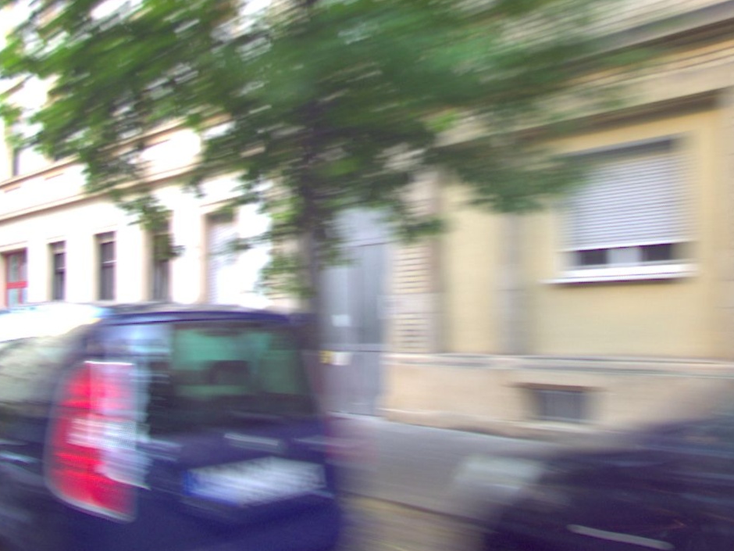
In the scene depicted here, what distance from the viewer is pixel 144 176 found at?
753 centimetres

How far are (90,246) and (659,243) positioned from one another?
12674 millimetres

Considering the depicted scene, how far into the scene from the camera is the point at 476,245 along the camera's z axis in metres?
9.78

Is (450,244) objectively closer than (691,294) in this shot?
No

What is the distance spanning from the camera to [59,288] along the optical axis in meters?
18.9

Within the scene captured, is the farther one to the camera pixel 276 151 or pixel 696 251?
pixel 696 251

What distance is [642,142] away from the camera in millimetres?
8298

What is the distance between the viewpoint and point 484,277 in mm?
9676

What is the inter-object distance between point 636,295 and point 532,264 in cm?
136

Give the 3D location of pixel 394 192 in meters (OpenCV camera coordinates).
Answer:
(0.30, -0.83, 8.11)

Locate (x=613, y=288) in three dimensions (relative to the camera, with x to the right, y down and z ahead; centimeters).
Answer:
(271, 14, 840)

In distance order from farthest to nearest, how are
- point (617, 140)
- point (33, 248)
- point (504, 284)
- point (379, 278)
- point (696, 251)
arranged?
1. point (33, 248)
2. point (379, 278)
3. point (504, 284)
4. point (617, 140)
5. point (696, 251)

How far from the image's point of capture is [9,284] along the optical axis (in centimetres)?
2125

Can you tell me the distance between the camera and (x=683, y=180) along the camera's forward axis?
26.5 feet

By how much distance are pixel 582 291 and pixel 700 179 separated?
1740mm

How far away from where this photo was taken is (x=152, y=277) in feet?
51.5

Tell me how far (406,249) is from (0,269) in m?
15.7

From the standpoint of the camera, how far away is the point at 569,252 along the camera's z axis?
8.99 metres

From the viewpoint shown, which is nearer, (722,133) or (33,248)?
(722,133)

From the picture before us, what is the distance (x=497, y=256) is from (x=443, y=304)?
1030 millimetres

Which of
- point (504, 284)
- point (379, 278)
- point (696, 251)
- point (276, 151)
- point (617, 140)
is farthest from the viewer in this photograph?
point (379, 278)

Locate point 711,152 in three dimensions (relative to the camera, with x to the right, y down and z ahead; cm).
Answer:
(346, -119, 768)

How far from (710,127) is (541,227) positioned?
84.9 inches
